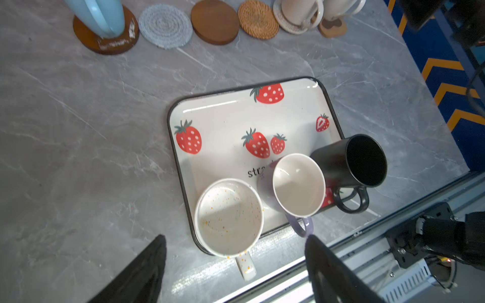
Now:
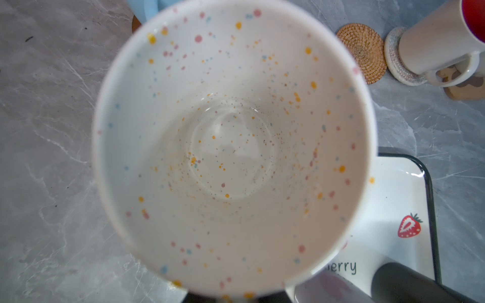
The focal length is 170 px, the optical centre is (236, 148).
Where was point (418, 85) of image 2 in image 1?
[302, 32]
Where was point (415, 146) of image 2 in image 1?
[312, 71]
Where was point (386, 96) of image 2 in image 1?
[284, 44]
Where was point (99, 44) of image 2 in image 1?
[47, 50]
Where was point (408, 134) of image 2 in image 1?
[305, 65]
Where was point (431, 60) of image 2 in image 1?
[300, 12]
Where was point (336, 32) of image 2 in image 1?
[238, 9]
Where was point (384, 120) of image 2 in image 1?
[287, 60]
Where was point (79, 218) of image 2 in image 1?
[66, 188]
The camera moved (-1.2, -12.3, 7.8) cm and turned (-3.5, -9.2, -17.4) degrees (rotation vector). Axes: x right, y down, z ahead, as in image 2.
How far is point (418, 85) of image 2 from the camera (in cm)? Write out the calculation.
Same point in image 1: (302, 32)
Lens distortion: small, but non-square pixels can throw off triangulation
Depth ≈ 31.0 cm
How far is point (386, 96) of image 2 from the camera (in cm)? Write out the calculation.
Same point in image 1: (284, 44)
Lens distortion: small, but non-square pixels can throw off triangulation
Depth ≈ 30.1 cm
